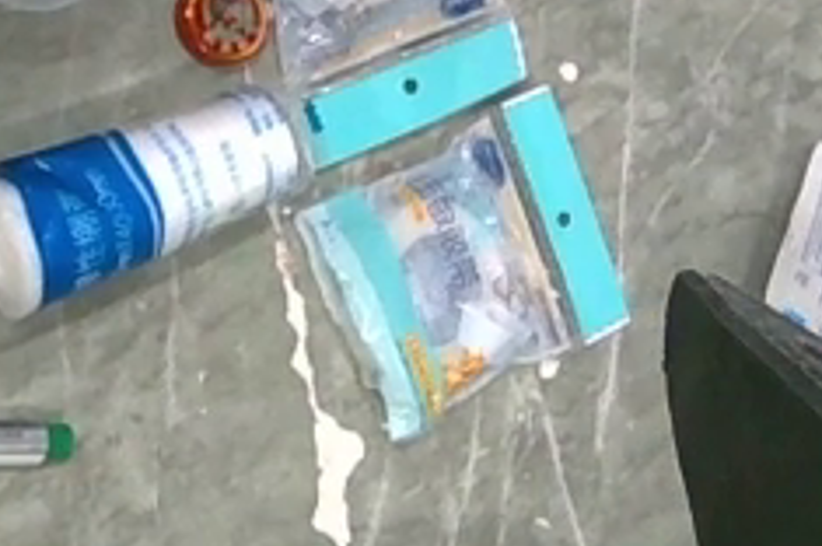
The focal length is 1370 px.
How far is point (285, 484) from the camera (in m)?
0.371
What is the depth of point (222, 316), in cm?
36.8
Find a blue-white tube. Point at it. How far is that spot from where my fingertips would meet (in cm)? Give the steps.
Where the fingertips would meet: pixel (350, 305), depth ≈ 14.9 cm
Blue-white tube: pixel (57, 218), depth ≈ 31.3 cm
Ahead = object depth - fingertip depth = 31.3 - 14.9 = 16.4 cm
Right of the fingertips ≈ -6.5 cm
Down from the fingertips ≈ 0.1 cm
Total distance = √(ahead² + right² + down²) = √(16.4² + (-6.5)² + 0.1²) = 17.6 cm
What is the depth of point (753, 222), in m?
0.480
